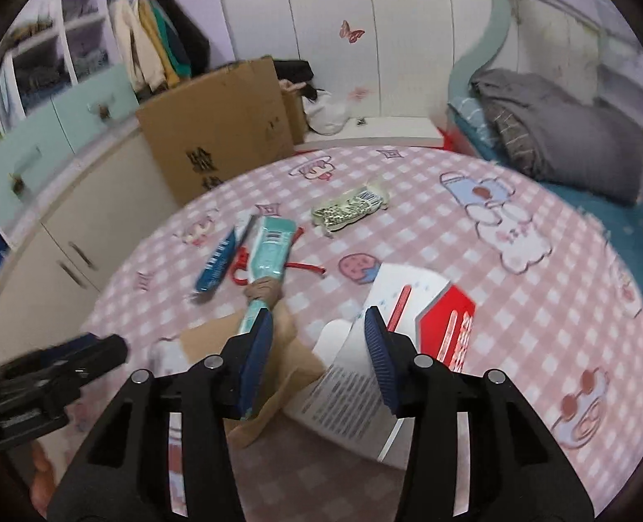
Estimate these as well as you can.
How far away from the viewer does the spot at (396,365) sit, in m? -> 0.078
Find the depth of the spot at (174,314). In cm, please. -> 16.8
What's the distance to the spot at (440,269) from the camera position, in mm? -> 161
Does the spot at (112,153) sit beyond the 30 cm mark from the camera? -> yes
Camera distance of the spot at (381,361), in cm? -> 9.2
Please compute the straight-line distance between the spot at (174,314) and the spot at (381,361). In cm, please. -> 15.5
